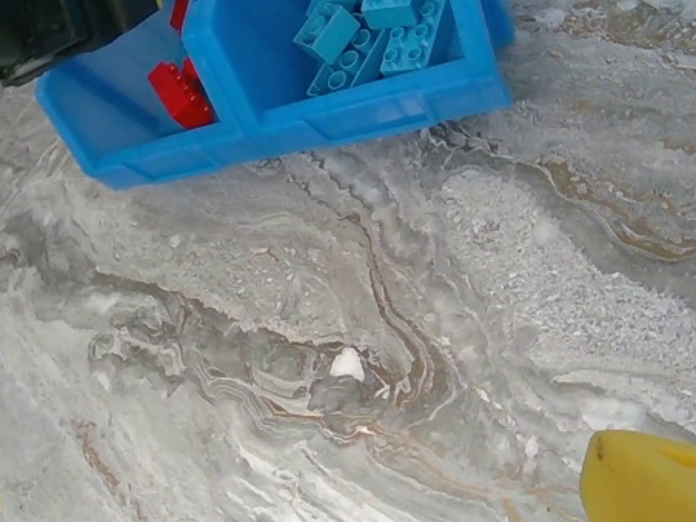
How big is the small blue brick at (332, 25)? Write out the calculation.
Actual span ≈ 3.3 cm
Edge pixels: (312, 53), (344, 9)
Span in pixels = √((344 - 312)² + (53 - 9)²) = 54 px
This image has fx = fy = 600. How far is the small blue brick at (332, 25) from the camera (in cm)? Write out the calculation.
Distance from the camera = focal length × actual span / span in pixels = 600 × 3.3 / 54 = 36.7 cm
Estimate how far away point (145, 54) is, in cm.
51.0
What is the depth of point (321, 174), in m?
0.40
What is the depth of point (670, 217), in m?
0.28
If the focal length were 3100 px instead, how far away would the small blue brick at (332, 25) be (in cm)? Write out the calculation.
Distance from the camera = focal length × actual span / span in pixels = 3100 × 3.3 / 54 = 189.4 cm
